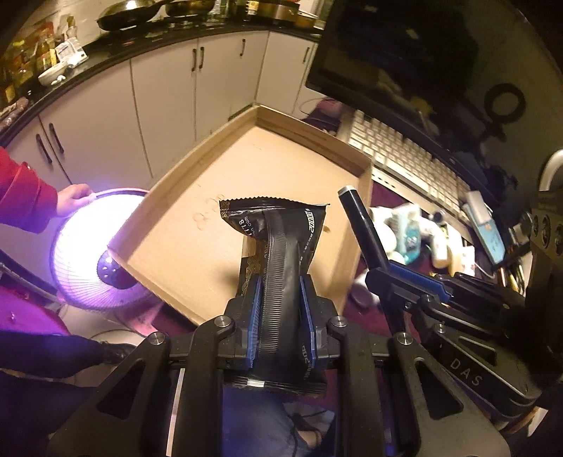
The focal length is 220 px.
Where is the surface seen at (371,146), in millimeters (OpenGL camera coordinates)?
(163, 148, -342)

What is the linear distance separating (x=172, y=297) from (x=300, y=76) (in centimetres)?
167.4

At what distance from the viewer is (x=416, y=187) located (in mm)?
335

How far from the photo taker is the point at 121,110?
1.847 feet

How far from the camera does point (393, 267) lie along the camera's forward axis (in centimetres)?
14.2

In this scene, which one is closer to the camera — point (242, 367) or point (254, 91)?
point (242, 367)

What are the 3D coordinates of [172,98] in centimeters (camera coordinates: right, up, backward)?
(-50.0, 61.9, -79.5)

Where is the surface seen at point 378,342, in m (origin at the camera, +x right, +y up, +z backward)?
(0.039, -0.045, -0.071)

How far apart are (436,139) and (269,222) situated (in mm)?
437

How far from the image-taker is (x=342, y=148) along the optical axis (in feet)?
1.001

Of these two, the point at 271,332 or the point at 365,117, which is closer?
the point at 271,332

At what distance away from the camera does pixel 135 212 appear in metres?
0.168

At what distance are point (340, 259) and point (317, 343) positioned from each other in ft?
0.552

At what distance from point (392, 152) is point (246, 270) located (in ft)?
1.185

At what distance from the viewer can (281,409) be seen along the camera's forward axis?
0.470ft

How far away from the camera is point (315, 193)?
280mm

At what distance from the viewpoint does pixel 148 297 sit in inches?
6.55

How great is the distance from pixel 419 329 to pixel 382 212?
19.4 cm

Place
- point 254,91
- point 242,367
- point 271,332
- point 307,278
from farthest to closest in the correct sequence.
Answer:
point 254,91 → point 307,278 → point 271,332 → point 242,367

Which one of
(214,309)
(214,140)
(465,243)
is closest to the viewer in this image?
(214,309)

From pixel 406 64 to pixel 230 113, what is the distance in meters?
1.386

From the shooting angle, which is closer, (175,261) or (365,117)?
(175,261)

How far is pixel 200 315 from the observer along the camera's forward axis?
0.564ft
